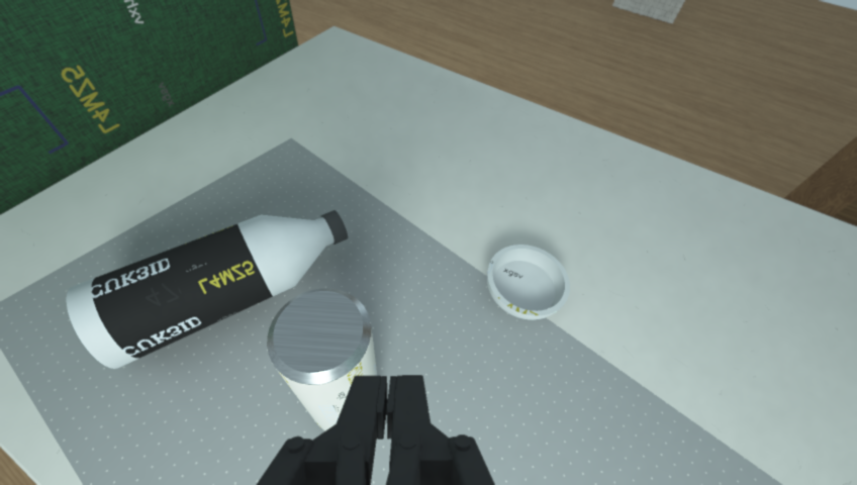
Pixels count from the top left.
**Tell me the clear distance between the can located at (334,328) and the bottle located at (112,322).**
roughly 7.4 centimeters

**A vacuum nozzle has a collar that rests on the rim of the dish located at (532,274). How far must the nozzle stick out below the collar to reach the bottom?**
roughly 1.6 centimeters

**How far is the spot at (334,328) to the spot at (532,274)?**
roughly 24.0 centimeters

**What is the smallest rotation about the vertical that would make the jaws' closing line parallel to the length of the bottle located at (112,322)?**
roughly 32 deg

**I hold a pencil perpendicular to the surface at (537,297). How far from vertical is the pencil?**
roughly 0 deg

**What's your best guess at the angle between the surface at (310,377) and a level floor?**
roughly 42 deg

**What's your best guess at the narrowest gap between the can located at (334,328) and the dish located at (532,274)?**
roughly 12.6 centimeters

